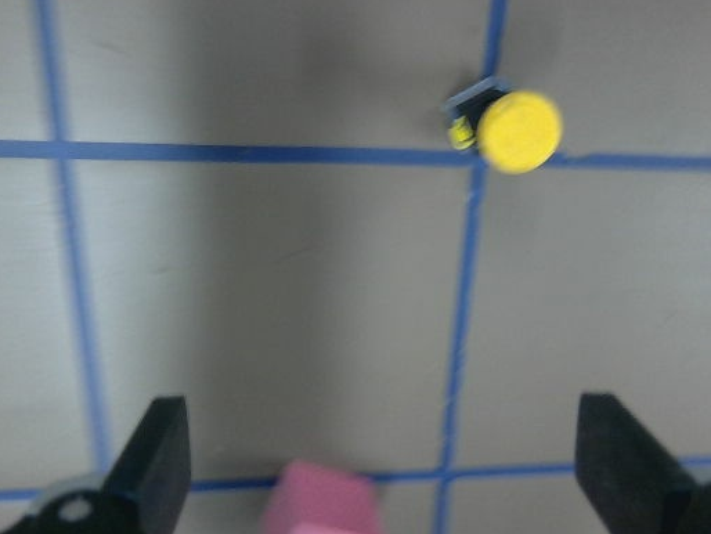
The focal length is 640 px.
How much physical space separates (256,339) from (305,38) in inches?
7.08

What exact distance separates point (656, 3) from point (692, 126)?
0.076 m

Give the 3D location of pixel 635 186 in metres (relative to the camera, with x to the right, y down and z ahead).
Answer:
(0.168, -0.049, 0.392)

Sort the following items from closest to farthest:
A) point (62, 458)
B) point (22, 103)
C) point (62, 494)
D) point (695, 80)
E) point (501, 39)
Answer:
1. point (62, 494)
2. point (22, 103)
3. point (501, 39)
4. point (695, 80)
5. point (62, 458)

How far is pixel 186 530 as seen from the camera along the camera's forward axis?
0.443 meters

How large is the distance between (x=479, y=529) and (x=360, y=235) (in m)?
0.246

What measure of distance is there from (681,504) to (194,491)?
38.0cm

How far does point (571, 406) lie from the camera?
1.462ft

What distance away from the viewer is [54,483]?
416 mm

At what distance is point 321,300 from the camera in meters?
0.391

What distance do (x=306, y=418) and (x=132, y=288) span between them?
141 mm

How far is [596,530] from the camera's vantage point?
49.0 cm

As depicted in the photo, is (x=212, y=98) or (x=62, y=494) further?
(x=212, y=98)

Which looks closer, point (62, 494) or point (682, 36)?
point (62, 494)

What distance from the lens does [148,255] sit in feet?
1.198

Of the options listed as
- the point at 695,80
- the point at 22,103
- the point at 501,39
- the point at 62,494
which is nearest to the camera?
the point at 62,494

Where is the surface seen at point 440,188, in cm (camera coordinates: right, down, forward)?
(4.9, -4.5, 37.4)

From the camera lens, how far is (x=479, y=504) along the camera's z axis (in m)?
0.467

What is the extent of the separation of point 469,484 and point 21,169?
1.157ft

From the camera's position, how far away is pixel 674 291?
423mm

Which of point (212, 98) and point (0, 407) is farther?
point (0, 407)

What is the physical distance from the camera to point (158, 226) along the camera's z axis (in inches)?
14.15

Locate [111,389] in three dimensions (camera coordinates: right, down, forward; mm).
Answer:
(-152, 76, 395)
